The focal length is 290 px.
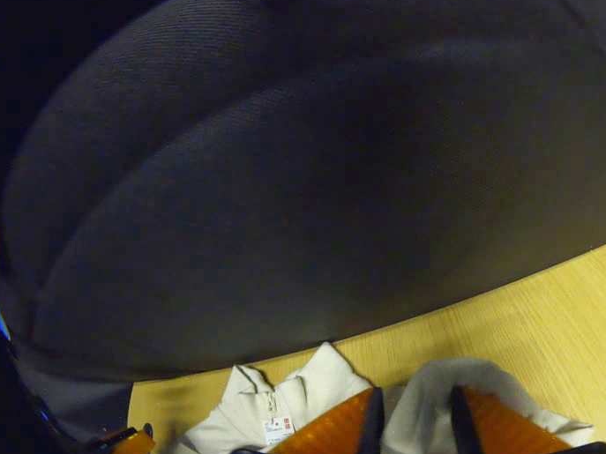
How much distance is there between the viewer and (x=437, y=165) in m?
0.112

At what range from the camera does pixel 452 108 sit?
3.64 inches

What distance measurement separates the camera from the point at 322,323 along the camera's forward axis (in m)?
0.220

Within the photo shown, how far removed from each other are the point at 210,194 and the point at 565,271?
0.955ft

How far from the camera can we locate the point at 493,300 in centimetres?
20.1

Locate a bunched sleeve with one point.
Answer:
[437, 394]

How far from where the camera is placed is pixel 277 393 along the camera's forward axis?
0.238m

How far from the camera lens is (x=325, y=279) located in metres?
0.170

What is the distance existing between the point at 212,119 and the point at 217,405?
346 mm

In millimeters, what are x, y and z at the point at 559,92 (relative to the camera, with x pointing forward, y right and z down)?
(74, 103, -81)

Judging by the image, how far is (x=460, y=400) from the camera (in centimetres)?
9.1

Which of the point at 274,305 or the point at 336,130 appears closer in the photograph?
the point at 336,130

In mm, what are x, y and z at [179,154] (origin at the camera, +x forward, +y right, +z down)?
(106, -54, -35)

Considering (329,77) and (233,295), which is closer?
(329,77)

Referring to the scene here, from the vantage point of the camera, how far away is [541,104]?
82mm

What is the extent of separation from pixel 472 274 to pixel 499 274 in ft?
0.105

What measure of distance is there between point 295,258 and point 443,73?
0.124m
